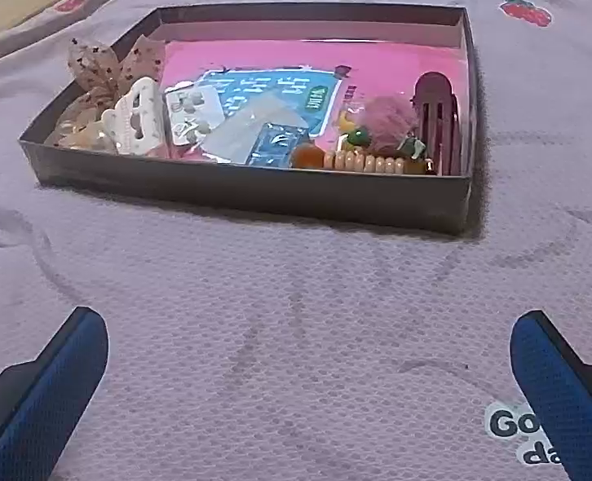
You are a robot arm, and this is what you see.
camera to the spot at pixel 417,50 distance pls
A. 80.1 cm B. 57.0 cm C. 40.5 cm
C
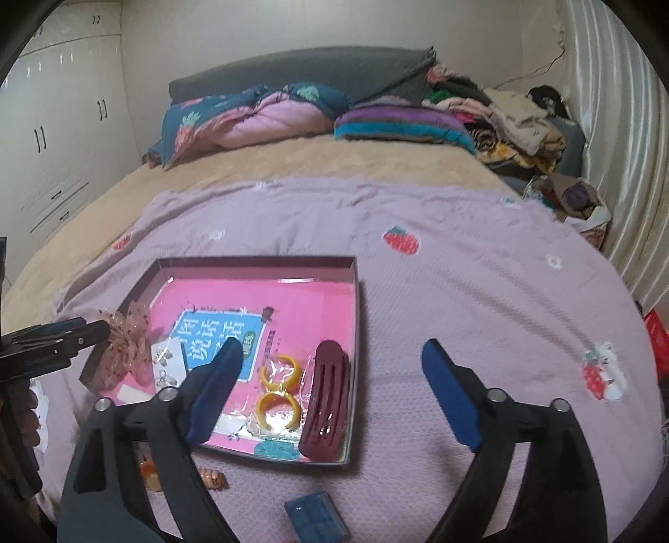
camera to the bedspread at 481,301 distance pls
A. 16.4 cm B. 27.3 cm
B
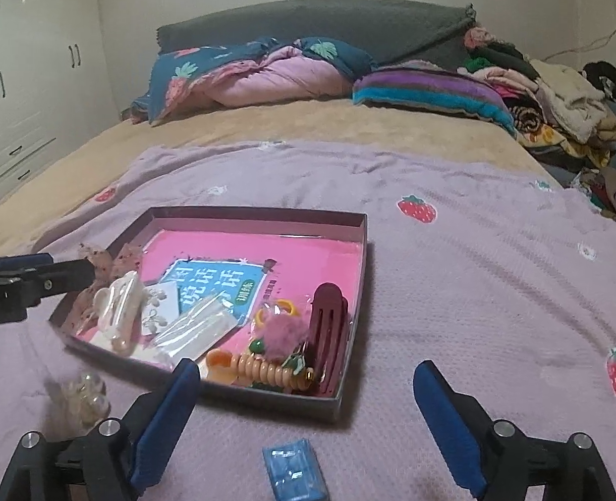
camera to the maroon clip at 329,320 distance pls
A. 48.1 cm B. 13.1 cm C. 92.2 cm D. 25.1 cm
D
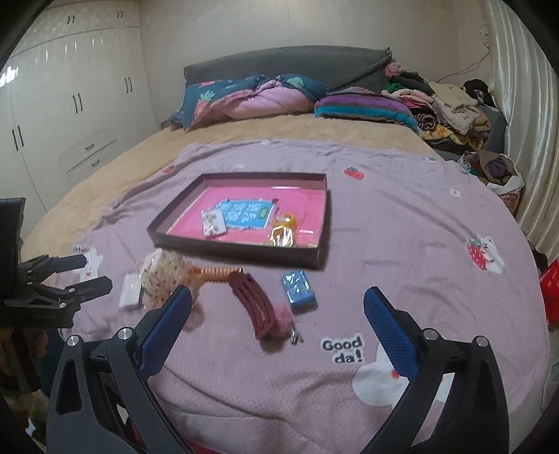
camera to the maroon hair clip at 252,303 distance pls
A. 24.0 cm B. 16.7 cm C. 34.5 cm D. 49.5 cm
A
